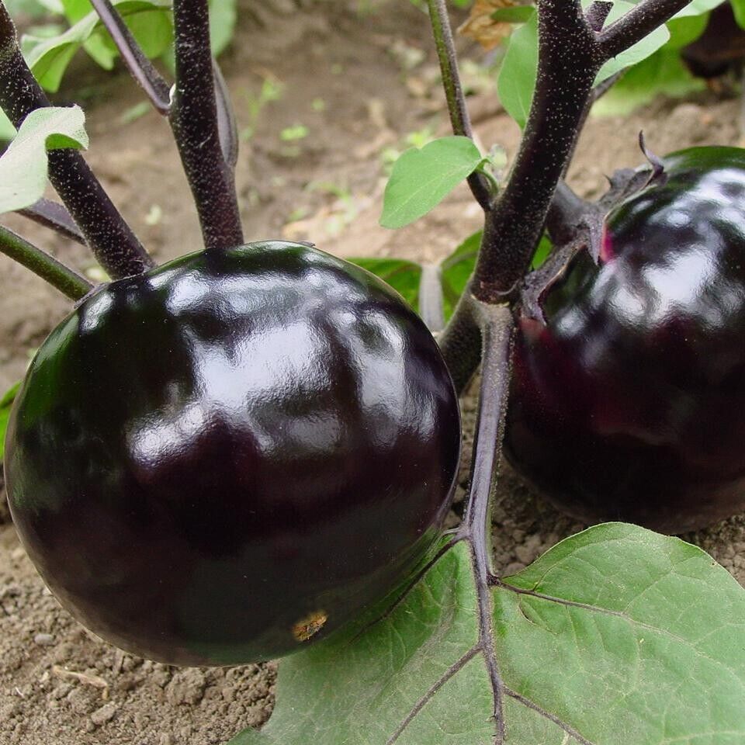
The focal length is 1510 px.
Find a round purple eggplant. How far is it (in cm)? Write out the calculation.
Location: (232, 452)
Edges: (21, 539), (443, 365)
Apparent size = sqrt((443 - 21)^2 + (539 - 365)^2) = 456 px
Real size: about 12.5 cm
Distance = focal length * real size / apparent size = 1510 * 12.5 / 456 = 41.4 cm
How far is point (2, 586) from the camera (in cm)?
55.0
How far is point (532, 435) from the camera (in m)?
0.49
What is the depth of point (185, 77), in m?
0.48
